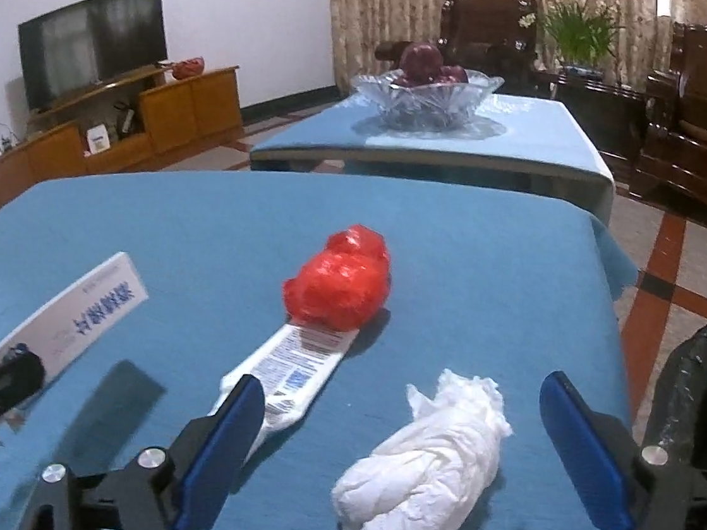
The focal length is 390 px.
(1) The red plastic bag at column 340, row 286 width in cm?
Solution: 5.0
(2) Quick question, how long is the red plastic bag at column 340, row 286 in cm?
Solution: 7.7
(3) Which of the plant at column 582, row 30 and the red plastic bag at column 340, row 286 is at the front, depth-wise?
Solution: red plastic bag
